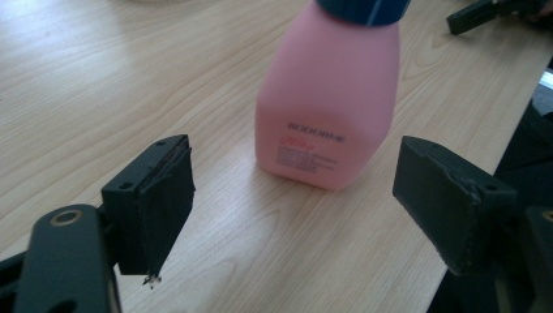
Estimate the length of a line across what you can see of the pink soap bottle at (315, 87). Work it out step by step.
Real size ≈ 6.1 cm
Endpoints: (263, 81), (394, 98)
Size in pixels = √((394 - 263)² + (98 - 81)²) = 132 px
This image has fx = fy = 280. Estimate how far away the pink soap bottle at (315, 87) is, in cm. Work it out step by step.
Depth = focal length · real size / size in pixels = 280 · 6.1 / 132 = 12.9 cm
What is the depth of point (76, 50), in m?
0.243
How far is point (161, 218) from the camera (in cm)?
8.2
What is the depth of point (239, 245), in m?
0.168
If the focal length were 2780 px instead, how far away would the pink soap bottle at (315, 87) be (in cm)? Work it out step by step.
Depth = focal length · real size / size in pixels = 2780 · 6.1 / 132 = 128.5 cm
